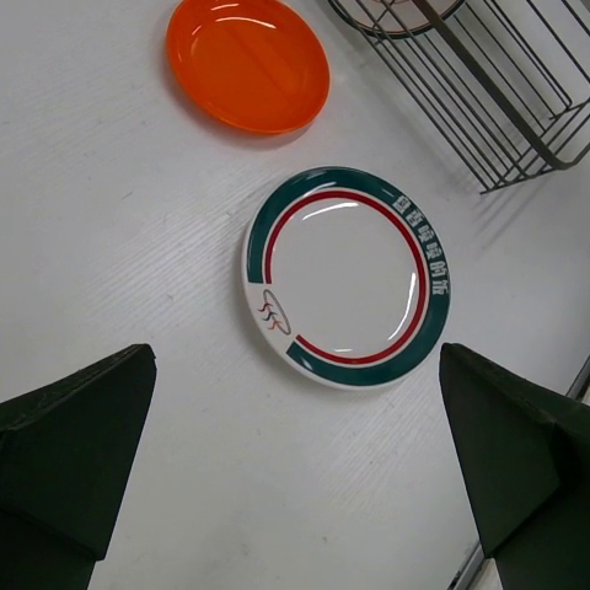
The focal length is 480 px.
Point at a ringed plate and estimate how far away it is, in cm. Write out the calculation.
Pixel: (348, 277)
Edges: (267, 199), (424, 357)
Size in the image = √((424 − 267)² + (357 − 199)²) = 223 px
Actual size ≈ 19.4 cm
Distance from the camera = focal length × actual size / size in the image = 480 × 19.4 / 223 = 41.8 cm
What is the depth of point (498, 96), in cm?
40.3
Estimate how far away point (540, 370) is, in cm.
50.3
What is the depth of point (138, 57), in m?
0.408
